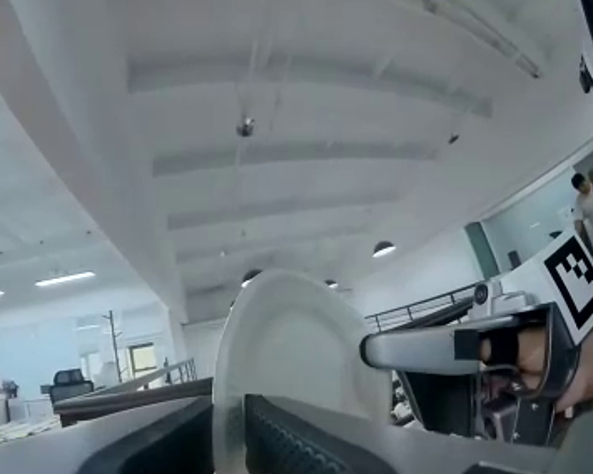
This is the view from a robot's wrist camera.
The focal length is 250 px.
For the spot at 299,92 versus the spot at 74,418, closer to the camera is the spot at 74,418.
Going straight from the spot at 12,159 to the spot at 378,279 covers 8.7m.
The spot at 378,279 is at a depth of 7.7m.
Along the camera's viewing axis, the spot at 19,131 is 1.7m out.
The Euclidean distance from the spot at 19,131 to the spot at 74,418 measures 3.2m.
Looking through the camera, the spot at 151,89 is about 2.1m away.
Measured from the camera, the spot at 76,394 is 1.7m away.
